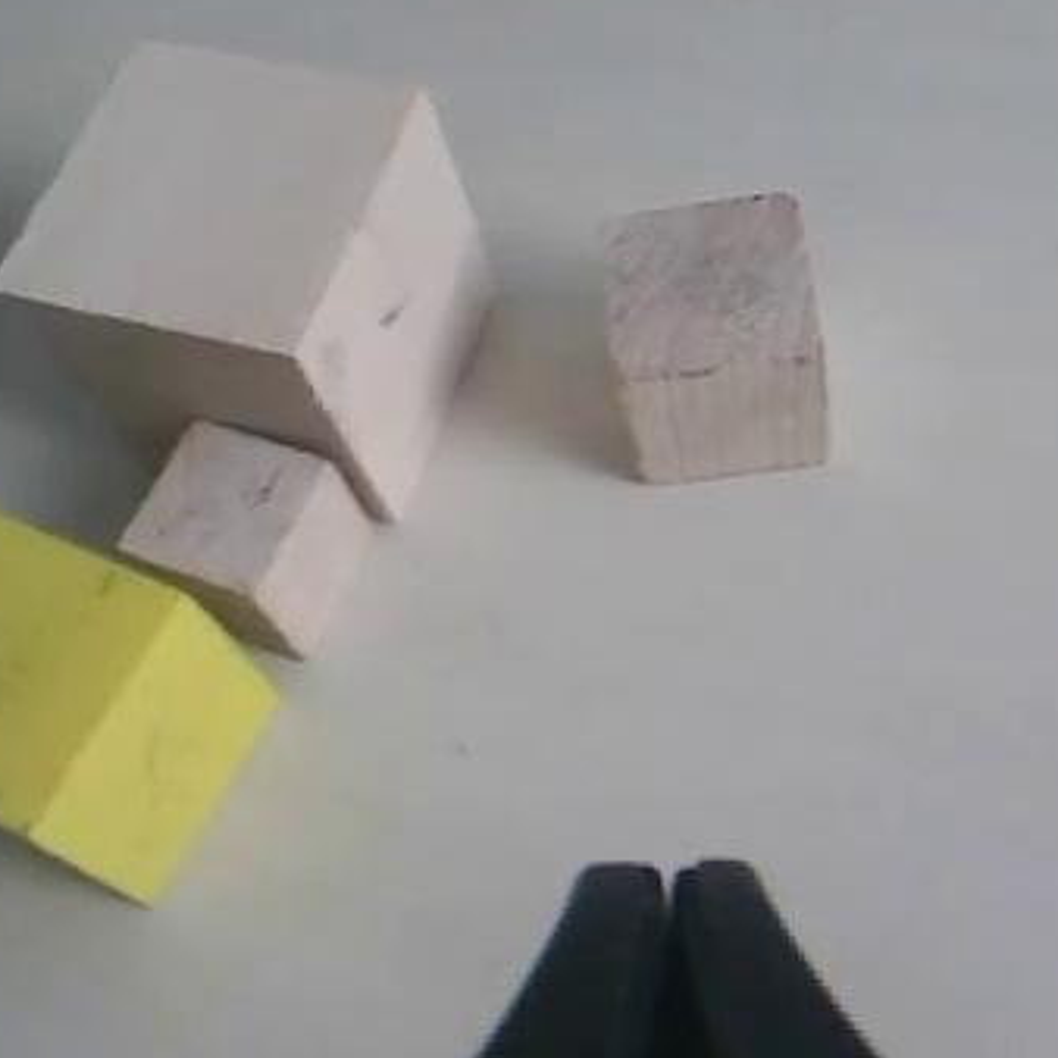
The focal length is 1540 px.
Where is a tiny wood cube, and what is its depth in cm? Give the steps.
Location: (248, 518)
Edge pixels: (156, 485), (346, 580)
Apparent span = sqrt((346 - 156)^2 + (580 - 485)^2) = 212 px
Actual span ≈ 5.2 cm
Depth = focal length * actual span / apparent span = 1540 * 5.2 / 212 = 37.8 cm
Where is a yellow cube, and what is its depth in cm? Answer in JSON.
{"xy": [45, 687], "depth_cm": 33.0}
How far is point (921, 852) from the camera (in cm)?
34.9
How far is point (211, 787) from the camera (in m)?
0.37
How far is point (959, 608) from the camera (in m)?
0.38
